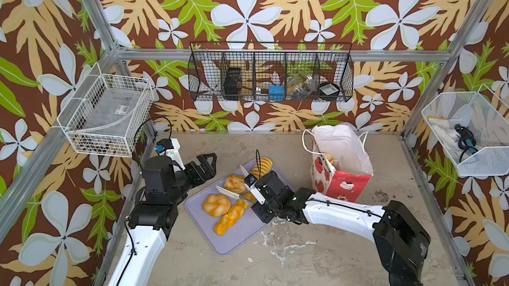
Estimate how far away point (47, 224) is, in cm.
67.2
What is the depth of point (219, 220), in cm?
93.8
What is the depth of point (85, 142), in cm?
70.6
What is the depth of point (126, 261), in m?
0.47
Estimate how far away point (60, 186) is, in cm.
71.0
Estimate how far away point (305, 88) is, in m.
0.96
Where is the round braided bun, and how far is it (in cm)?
(215, 205), 96.0 cm
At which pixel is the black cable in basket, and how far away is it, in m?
(467, 139), 0.828 m
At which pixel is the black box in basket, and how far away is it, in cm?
(231, 81), 102.8 cm
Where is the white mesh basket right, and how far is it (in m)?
(481, 136), 0.834 m
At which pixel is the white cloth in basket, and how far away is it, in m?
(445, 127), 0.881 m
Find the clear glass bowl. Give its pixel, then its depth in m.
(302, 85), 0.978 m
